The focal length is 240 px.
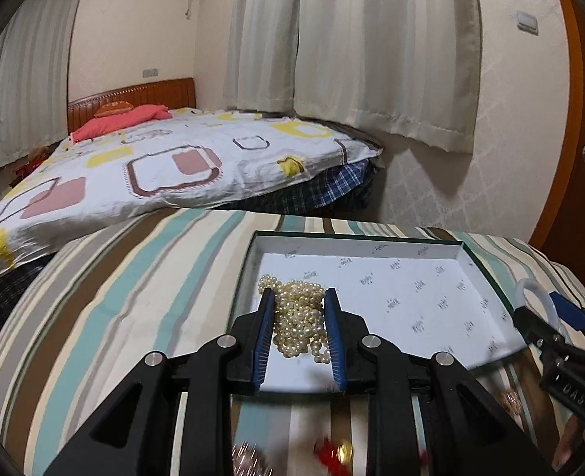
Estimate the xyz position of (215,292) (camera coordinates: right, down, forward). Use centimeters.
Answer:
(-9.1, 6.3, 27.0)

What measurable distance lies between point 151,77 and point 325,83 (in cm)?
203.3

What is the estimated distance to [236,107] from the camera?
4.603 feet

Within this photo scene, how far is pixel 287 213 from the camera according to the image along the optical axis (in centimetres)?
79.4

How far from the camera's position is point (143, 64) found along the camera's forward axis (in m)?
1.600

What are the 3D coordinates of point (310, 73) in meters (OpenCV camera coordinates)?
(0.080, -0.786, 0.960)

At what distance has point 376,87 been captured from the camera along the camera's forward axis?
2.443 ft

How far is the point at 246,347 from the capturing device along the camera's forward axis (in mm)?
74

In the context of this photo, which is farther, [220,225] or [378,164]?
[378,164]

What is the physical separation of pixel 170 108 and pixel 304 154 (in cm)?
209.0

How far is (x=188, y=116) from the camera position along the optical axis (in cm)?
158.6

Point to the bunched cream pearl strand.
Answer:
(300, 316)

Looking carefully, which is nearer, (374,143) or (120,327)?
(120,327)

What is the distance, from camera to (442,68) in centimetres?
52.2

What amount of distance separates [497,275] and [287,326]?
0.397 m

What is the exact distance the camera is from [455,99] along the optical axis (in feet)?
1.794

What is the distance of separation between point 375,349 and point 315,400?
14.3 cm

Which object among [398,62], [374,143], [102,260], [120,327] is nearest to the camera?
[120,327]
